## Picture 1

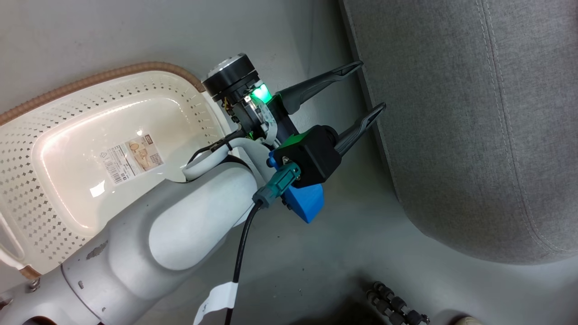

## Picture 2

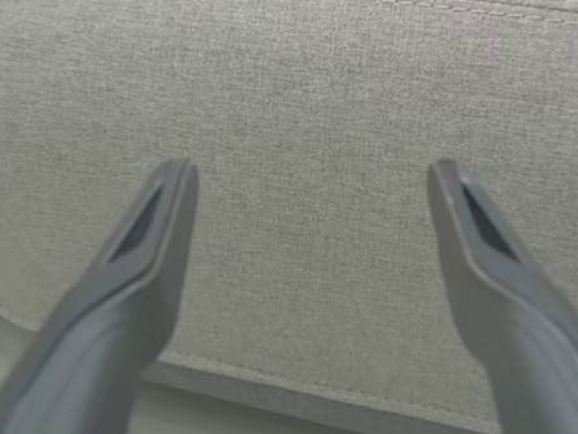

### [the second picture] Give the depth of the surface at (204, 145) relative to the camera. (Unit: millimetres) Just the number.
257

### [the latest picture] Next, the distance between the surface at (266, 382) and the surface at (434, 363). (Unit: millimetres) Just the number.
101

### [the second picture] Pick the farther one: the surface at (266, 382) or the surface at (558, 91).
surface at (266, 382)

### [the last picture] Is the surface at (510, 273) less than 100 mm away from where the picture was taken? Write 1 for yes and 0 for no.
1

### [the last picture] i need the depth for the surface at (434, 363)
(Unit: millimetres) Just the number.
302

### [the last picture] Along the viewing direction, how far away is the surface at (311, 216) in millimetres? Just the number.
262

